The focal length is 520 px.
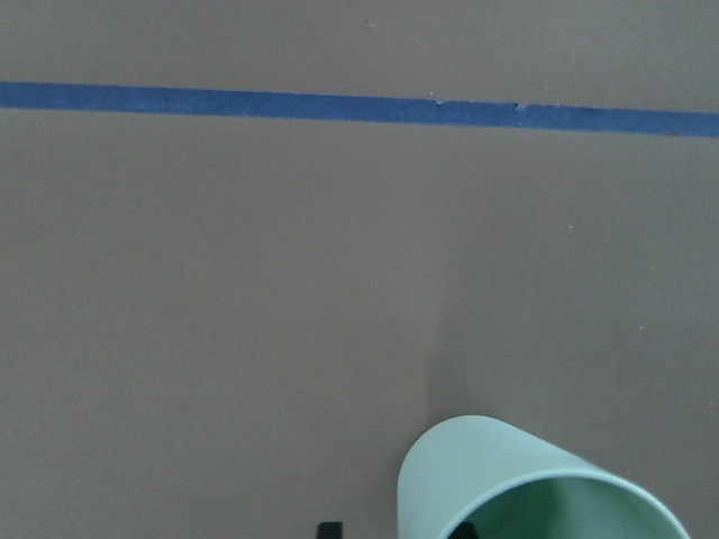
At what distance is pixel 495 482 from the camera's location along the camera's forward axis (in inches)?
5.84

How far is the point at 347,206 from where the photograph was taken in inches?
7.97

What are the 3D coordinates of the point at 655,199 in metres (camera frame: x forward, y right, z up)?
(0.209, 0.119, 0.029)

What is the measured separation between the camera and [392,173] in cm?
20.3

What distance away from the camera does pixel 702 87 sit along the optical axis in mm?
210

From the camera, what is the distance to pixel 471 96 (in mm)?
204

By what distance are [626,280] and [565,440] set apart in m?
0.07

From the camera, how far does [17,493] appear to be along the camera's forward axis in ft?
0.65

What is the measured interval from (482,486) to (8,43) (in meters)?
0.23

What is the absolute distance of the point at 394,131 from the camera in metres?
0.20

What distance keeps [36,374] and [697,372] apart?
26.0 cm

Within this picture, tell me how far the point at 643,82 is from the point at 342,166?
12.6 centimetres

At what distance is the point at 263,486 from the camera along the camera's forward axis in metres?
0.20

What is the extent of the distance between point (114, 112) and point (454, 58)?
0.13m

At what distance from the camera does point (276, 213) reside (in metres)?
0.20

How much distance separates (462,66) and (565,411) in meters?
0.14

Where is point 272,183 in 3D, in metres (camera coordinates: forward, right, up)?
(0.200, -0.033, 0.034)

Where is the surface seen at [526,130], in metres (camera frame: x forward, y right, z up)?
(0.206, 0.066, 0.056)
